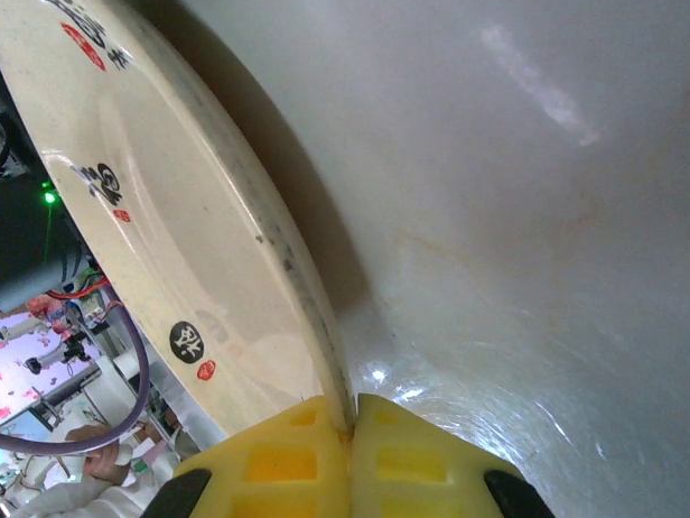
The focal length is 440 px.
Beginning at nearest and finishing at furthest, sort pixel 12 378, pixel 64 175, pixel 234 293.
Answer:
pixel 234 293
pixel 64 175
pixel 12 378

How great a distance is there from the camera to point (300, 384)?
14.1cm

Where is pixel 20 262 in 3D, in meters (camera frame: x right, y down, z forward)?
(-0.164, 0.002, 0.219)

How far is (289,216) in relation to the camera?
68mm

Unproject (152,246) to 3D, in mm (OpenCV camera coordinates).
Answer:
(-76, -5, 172)

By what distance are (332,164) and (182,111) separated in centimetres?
2.4

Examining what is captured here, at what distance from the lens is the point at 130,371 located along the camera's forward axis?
0.693m

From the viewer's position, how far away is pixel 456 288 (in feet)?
0.213

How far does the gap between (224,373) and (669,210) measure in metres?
0.160

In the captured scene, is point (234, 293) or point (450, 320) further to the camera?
point (234, 293)

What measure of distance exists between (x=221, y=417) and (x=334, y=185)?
131 millimetres

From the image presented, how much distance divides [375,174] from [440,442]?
0.144ft

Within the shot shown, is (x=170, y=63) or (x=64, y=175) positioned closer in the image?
(x=170, y=63)

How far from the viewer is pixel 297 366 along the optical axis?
13.7 centimetres

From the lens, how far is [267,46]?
67 millimetres

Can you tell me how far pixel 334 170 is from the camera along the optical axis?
71 millimetres

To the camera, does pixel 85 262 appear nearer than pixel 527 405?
No

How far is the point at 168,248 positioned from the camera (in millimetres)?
167

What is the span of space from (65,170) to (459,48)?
17.4 centimetres

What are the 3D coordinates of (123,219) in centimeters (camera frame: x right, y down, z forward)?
(-8.7, -1.6, 17.2)

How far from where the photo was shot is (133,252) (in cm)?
17.9

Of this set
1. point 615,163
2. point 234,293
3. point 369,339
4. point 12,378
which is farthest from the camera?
point 12,378

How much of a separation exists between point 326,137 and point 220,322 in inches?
4.58
